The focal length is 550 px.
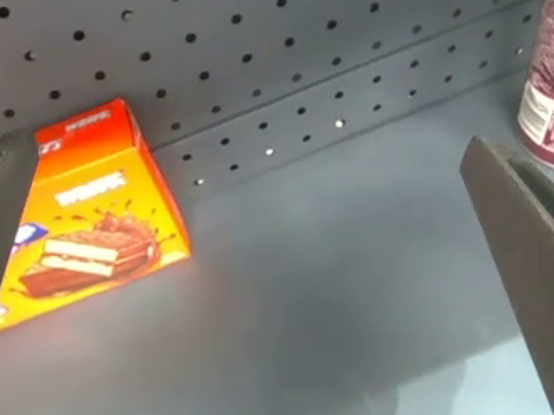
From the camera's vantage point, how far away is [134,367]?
295 millimetres

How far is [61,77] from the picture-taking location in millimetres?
255

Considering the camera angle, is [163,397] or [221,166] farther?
[221,166]

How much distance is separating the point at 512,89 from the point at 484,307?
16.2 centimetres

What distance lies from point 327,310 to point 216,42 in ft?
0.501

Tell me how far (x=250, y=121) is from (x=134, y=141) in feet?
0.295

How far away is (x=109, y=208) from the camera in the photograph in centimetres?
27.3

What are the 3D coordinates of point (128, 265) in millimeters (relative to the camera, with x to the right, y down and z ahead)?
(-86, 33, 313)

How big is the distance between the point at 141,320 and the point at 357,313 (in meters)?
0.120

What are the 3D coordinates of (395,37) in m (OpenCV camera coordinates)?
(0.068, -0.098, 0.322)

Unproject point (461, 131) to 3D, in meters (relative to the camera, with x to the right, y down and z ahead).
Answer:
(0.116, -0.049, 0.362)

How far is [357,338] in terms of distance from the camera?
0.954 feet

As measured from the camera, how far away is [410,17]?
315 millimetres

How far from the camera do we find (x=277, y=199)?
0.348m

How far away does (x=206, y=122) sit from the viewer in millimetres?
314

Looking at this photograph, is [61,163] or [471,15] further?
[471,15]

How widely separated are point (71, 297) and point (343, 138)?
19.9cm

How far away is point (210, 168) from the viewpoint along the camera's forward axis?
0.340 m

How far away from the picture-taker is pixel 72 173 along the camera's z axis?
9.77 inches

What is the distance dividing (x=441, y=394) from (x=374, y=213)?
10.7 centimetres

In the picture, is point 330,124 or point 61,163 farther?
point 330,124
